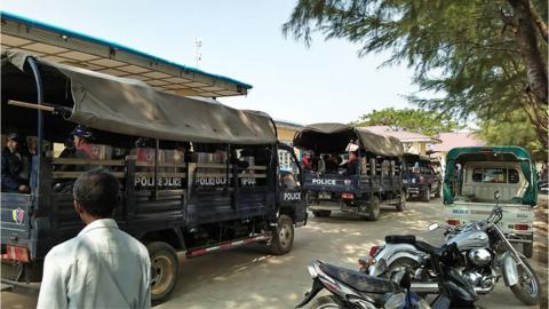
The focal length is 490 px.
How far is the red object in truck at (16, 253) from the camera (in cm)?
477.9
